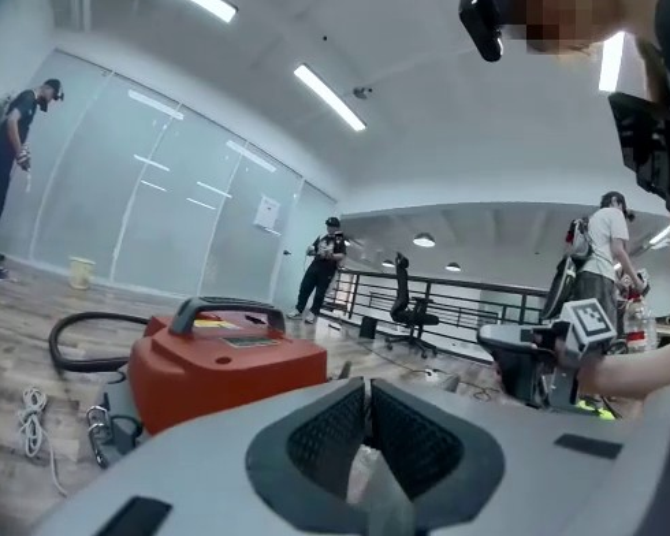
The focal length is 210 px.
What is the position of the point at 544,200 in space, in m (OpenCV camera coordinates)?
(2.657, -0.926, 1.778)

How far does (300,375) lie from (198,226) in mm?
3077

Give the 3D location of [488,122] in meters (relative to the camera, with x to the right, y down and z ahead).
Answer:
(2.437, -2.487, 2.427)

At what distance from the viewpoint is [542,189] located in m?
1.818

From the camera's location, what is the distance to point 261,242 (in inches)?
128.41

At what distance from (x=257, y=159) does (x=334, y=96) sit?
1.502 metres

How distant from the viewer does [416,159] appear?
336.6 cm

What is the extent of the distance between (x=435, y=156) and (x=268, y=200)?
2.936 metres

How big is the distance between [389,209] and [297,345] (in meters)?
3.684

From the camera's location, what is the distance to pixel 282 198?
344.0cm

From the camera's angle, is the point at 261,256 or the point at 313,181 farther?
the point at 313,181

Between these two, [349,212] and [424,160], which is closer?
[424,160]

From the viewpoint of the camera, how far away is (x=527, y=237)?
4013 mm

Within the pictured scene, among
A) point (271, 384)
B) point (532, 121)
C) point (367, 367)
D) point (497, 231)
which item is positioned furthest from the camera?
point (497, 231)

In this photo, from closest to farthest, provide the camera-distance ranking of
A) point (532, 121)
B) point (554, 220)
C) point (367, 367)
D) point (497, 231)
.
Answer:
point (367, 367) < point (532, 121) < point (554, 220) < point (497, 231)

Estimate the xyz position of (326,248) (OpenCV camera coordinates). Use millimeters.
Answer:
(-133, -290, 3029)

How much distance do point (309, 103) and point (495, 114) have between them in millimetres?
3119

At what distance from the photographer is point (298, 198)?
3.660 metres

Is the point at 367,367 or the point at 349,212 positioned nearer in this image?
the point at 367,367

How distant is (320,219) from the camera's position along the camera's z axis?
411.2 centimetres

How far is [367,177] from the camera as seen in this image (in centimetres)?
418.5

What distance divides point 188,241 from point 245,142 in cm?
167.8

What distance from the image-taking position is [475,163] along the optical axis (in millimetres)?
2573
